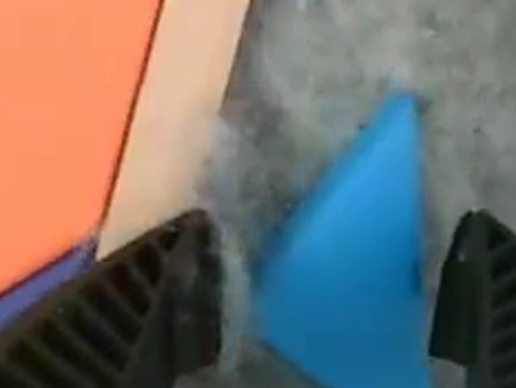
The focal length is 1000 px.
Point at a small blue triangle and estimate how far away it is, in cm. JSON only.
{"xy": [346, 262], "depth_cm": 12.5}
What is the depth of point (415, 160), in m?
0.127
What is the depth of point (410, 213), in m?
0.126
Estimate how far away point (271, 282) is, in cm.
12.3
